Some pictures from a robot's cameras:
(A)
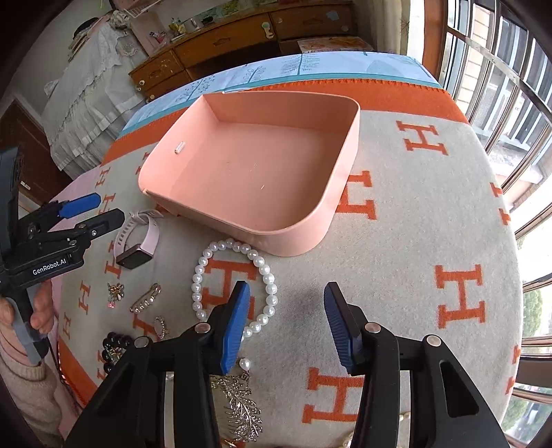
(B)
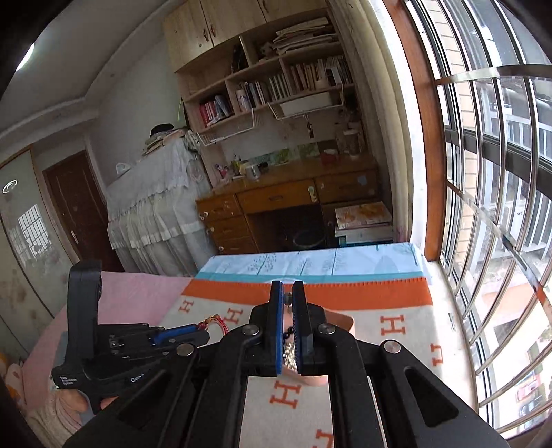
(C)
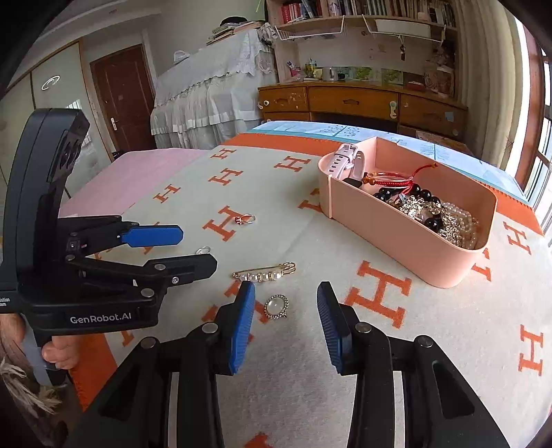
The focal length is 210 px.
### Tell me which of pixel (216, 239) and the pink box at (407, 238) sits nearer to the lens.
pink box at (407, 238)

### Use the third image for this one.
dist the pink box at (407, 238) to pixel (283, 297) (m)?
0.088

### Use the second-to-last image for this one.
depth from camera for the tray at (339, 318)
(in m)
0.347

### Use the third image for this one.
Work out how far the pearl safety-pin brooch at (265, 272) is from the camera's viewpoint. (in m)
0.146

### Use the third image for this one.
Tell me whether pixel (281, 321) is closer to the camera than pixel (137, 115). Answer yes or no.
Yes

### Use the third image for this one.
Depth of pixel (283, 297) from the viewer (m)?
0.132

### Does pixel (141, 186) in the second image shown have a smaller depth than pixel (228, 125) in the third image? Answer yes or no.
No

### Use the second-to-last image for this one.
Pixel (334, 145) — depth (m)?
1.495

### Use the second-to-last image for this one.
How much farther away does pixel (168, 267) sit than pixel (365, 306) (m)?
1.325

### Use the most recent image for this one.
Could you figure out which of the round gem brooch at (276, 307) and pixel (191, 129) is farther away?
pixel (191, 129)

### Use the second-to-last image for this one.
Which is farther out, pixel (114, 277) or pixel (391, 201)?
pixel (114, 277)

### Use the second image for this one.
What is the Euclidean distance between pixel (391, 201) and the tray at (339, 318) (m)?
0.733

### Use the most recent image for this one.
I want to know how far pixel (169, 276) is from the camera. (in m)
0.114

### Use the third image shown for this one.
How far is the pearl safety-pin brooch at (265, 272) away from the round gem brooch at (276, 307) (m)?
0.028

